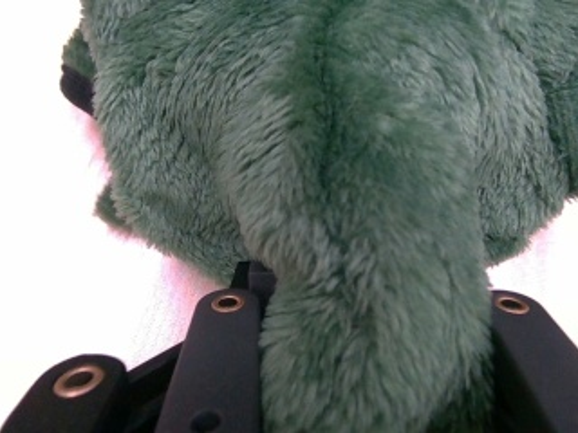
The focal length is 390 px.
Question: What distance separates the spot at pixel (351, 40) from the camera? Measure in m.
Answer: 0.079 m

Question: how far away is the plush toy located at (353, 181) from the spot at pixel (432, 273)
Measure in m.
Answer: 0.022 m

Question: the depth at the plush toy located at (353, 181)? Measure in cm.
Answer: 7.2 cm

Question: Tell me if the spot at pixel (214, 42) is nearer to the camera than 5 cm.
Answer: no

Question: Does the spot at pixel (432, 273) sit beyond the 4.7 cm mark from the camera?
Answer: yes

